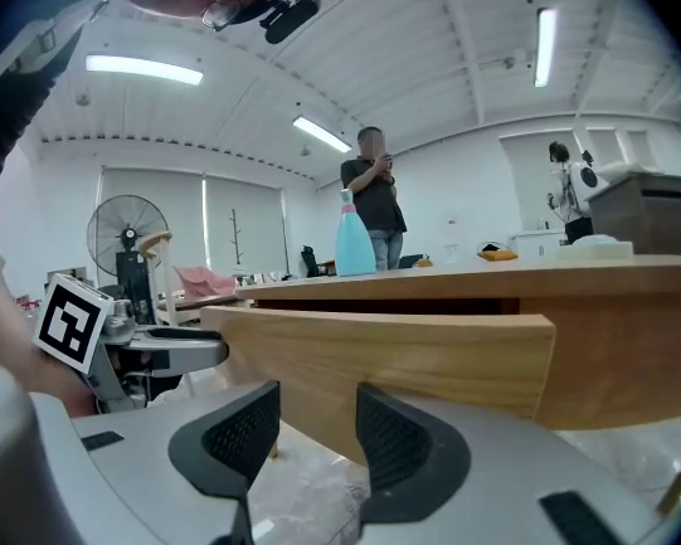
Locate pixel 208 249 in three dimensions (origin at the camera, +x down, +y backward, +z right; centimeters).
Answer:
(-41.7, -273.0, -218.0)

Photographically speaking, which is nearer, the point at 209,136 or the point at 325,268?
the point at 209,136

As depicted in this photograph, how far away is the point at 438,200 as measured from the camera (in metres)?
3.109

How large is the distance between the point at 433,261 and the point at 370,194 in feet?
8.019

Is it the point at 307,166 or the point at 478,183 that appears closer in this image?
the point at 478,183

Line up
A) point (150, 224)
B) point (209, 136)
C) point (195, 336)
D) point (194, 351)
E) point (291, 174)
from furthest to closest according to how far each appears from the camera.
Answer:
point (291, 174)
point (209, 136)
point (150, 224)
point (195, 336)
point (194, 351)

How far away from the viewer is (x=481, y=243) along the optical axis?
2763mm

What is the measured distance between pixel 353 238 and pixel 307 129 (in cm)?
269.7

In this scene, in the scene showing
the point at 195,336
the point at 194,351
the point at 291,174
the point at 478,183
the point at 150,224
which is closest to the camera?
the point at 194,351

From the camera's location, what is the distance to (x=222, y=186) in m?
2.935

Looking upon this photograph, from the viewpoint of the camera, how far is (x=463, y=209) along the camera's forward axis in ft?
9.478

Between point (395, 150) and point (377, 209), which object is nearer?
point (377, 209)

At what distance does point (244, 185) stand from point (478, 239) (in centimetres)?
425.3

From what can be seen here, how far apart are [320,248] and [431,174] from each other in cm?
279.0

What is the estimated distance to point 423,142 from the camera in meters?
3.013

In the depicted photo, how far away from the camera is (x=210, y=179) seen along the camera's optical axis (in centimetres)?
277.1

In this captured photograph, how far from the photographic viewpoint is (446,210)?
3.054m

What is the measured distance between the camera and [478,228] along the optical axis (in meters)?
2.777

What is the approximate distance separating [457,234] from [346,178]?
7.624 ft

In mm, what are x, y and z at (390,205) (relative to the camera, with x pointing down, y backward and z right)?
(-468, -1301, 355)

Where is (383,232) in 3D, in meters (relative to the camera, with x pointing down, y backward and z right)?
(-0.271, -1.269, 0.288)

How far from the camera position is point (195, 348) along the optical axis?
0.144 m

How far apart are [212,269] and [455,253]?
3.929m
